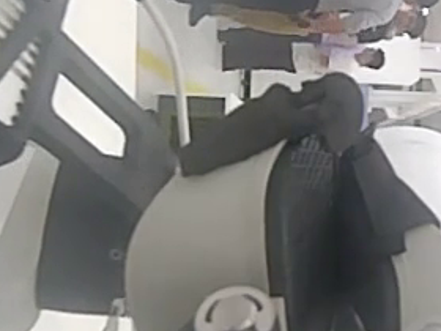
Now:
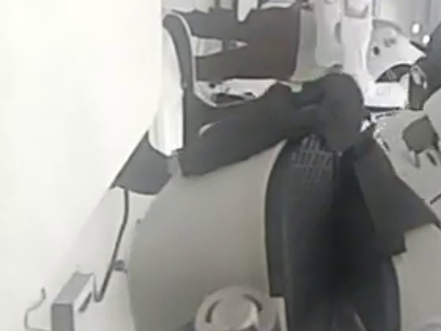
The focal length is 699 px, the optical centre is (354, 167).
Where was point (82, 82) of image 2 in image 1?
out of view
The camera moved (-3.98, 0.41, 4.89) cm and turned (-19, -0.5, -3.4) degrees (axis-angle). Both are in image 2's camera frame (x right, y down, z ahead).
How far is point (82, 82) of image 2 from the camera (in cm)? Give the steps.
Match in image 1: out of view, so can't triangulate
Estimated depth ≈ 53.8 cm
